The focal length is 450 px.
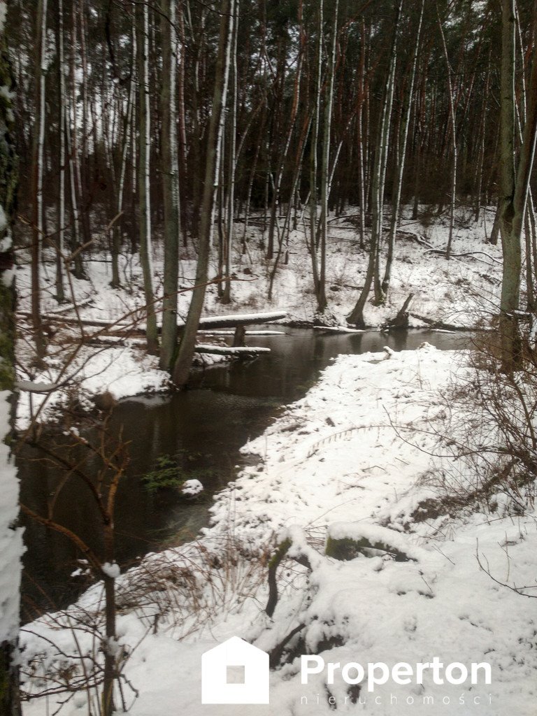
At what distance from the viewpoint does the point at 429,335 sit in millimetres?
14242

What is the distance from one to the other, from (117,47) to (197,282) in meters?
9.86

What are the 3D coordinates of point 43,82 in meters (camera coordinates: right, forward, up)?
(-4.05, 8.13, 4.97)

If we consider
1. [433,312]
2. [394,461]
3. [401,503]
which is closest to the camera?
[401,503]

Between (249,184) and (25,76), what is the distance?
8.35 meters

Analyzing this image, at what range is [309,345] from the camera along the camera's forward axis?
12.7 m

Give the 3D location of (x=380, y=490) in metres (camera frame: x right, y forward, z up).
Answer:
(1.19, 4.82, -1.42)

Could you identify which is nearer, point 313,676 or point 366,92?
point 313,676

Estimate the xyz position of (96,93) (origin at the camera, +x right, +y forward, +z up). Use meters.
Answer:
(-5.71, 14.95, 8.77)

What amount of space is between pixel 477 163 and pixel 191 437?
21.6 meters

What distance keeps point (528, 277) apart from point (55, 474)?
7051mm

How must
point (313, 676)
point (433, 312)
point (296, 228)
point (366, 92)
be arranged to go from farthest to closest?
point (296, 228) > point (433, 312) > point (366, 92) > point (313, 676)

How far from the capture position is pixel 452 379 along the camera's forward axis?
24.4 ft

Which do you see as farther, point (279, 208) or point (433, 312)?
point (279, 208)

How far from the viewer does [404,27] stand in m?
13.8

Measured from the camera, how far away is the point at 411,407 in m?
6.77

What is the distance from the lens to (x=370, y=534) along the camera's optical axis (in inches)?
112

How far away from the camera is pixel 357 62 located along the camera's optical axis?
20.3 m

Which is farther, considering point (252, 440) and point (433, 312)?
point (433, 312)

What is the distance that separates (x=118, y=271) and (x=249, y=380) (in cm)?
763

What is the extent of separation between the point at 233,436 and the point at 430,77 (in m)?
22.1

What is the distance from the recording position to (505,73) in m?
6.37

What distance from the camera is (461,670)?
1.88 meters
